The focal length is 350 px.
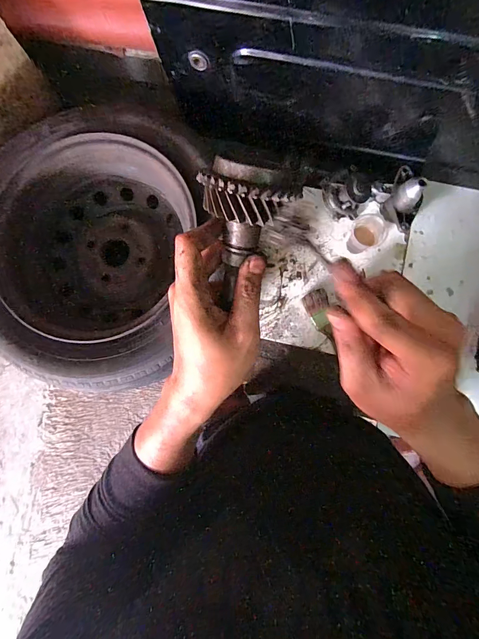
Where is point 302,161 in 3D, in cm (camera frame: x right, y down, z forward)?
(13.2, -32.9, 72.2)

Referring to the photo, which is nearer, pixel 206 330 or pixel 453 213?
pixel 206 330

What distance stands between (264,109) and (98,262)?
0.445 m

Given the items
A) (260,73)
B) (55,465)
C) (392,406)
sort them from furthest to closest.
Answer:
(55,465) > (260,73) > (392,406)

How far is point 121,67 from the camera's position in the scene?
31.30 inches

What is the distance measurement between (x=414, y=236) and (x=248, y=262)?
0.647m

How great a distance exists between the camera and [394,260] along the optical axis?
75.5 centimetres

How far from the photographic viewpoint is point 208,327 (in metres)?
0.246

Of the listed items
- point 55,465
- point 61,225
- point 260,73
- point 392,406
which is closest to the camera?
point 392,406

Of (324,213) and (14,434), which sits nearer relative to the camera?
(324,213)

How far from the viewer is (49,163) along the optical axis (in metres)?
0.697

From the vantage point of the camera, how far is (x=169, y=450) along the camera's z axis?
285 mm

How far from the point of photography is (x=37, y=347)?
62.3 centimetres

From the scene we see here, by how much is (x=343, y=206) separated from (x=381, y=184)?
8.7 cm

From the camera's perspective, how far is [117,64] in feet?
2.584

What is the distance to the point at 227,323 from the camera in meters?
0.255

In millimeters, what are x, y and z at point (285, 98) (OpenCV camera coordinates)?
(86, -416, 652)

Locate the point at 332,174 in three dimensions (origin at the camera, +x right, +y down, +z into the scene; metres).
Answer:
(0.198, -0.308, 0.736)

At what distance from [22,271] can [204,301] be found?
57.5cm

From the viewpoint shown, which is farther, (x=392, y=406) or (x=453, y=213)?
(x=453, y=213)

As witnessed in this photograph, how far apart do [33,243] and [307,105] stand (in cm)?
59.7

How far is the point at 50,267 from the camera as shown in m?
0.689

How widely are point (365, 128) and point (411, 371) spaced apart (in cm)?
63.5
